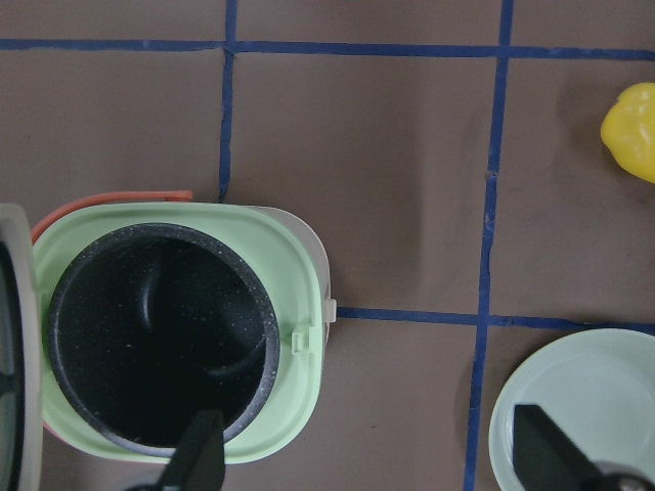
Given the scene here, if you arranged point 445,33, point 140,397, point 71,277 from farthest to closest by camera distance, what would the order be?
point 445,33
point 140,397
point 71,277

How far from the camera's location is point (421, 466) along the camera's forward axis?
1.493 feet

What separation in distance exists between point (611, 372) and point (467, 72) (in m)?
0.300

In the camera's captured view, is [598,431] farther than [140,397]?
Yes

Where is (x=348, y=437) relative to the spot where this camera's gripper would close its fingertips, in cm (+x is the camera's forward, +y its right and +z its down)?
(29.8, 0.3, 12.9)

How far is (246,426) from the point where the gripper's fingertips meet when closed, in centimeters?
14.6

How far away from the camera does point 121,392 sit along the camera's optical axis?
32.7 centimetres

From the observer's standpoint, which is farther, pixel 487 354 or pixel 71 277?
pixel 487 354

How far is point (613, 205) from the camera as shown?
1.376ft

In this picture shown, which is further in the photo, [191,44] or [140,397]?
[191,44]

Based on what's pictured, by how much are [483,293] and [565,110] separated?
0.578 ft

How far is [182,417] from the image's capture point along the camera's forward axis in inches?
12.53

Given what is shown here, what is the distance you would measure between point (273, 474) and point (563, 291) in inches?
12.91

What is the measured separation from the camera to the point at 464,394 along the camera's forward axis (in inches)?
17.54

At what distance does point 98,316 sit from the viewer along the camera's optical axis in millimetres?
329

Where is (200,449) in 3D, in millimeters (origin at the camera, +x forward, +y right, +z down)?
(121, -34, 53)

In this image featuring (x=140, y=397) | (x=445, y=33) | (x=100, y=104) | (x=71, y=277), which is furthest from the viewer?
(x=100, y=104)

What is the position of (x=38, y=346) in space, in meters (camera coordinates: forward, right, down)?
(0.272, -0.171, 0.060)

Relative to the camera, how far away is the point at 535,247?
0.428 metres

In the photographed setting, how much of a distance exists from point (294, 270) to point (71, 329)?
0.152 m

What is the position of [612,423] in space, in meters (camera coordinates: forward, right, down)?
(0.432, 0.256, 0.167)

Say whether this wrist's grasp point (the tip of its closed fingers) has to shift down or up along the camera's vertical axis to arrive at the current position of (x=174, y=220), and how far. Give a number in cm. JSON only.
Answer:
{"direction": "up", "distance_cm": 7.3}

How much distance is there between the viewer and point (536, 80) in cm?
41.4

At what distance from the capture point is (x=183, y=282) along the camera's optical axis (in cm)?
40.2

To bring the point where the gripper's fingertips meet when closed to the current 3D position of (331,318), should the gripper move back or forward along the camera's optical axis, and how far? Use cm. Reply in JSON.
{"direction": "forward", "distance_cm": 20.3}

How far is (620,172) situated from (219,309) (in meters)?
0.371

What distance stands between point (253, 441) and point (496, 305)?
252mm
